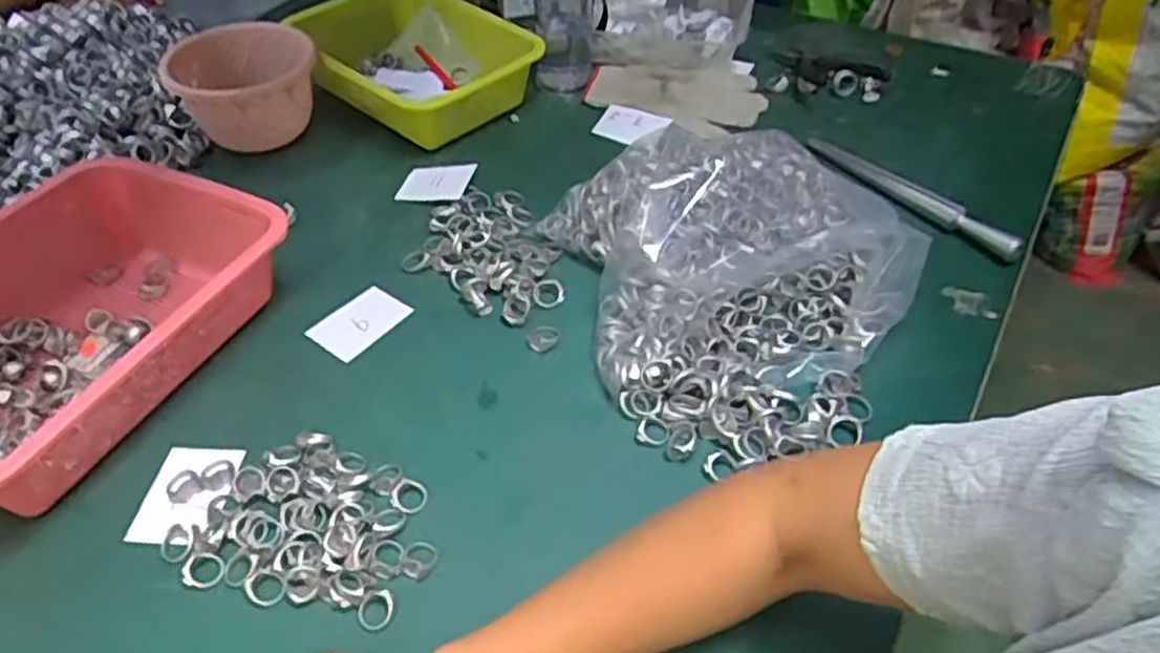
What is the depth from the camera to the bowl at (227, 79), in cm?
83.6
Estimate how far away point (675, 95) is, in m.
0.90
